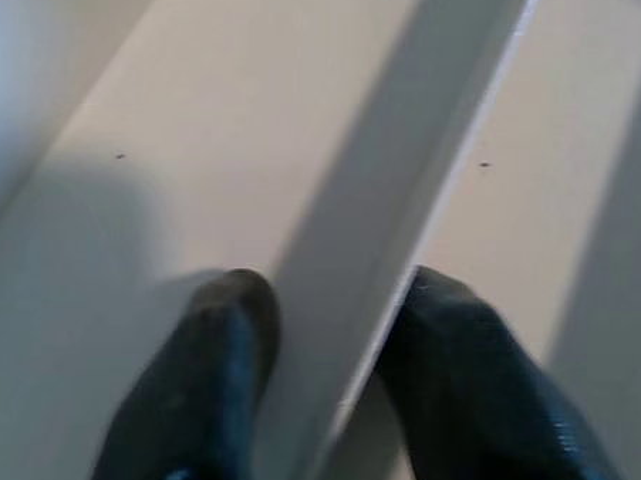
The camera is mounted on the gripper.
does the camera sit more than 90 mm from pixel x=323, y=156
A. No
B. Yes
B.

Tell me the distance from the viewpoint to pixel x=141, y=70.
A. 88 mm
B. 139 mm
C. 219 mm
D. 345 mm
B.

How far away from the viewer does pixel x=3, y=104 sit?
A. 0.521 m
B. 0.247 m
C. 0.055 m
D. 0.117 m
D.

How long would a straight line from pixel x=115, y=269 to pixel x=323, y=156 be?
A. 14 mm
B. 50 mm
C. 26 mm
B.

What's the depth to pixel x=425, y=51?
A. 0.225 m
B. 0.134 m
B.

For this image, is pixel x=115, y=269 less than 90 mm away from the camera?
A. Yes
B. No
B.

